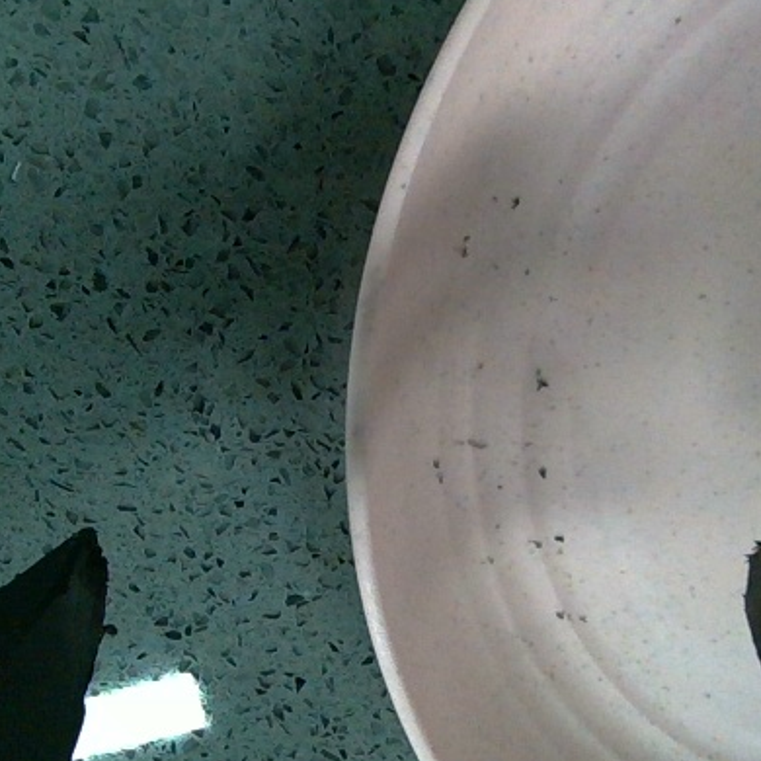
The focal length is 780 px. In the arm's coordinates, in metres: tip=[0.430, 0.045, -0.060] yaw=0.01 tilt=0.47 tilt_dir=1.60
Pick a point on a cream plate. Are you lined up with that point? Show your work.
Cream plate: at (670, 324)
Going straight down, the gripper lands at: (413, 532)
Offset right in the image ≈ 0.044 m
Offset up in the image ≈ 0.033 m
Image right, in the arm's axes = (cos(yaw), sin(yaw)) = (cos(0.01), sin(0.01)) = (1.000, 0.010)
Image up, in the arm's axes = (-sin(yaw), cos(yaw)) = (-0.010, 1.000)
Move = offset right · image right + offset up · image up = 0.044 · (1.000, 0.010) + 0.033 · (-0.010, 1.000) = (0.044, 0.033) m
Goal = tip + move = (0.430, 0.045) + (0.044, 0.033) = (0.474, 0.078) m
Distance to move = √(0.044² + 0.033²) = 0.055 m
Lined up (within 0.02 m)? 0.055 ≥ 0.02, so no
